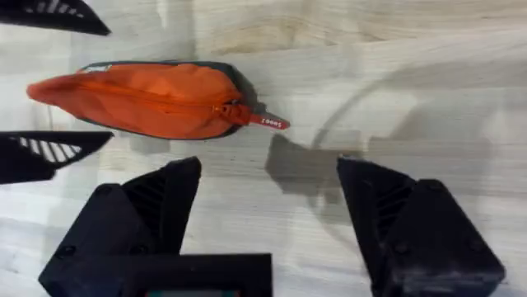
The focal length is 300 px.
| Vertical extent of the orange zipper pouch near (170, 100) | 0.098 meters |
